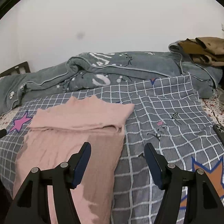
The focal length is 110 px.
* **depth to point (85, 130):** 0.296 meters
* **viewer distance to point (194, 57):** 0.375 meters
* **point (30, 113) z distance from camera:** 0.445 meters
